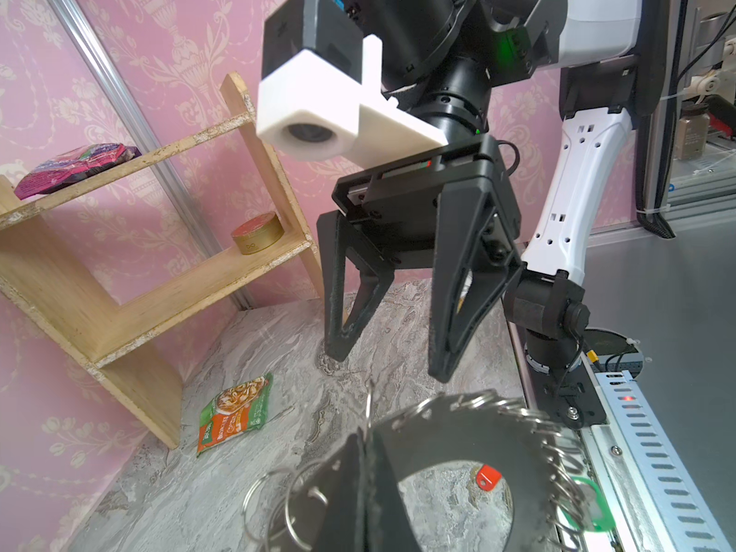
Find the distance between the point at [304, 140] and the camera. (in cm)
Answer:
12.0
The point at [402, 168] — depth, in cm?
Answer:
16.7
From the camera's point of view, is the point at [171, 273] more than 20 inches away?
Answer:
yes
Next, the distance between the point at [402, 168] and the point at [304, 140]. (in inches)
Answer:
2.5
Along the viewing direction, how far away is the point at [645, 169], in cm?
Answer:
57.3
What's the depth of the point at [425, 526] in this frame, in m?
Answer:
0.356
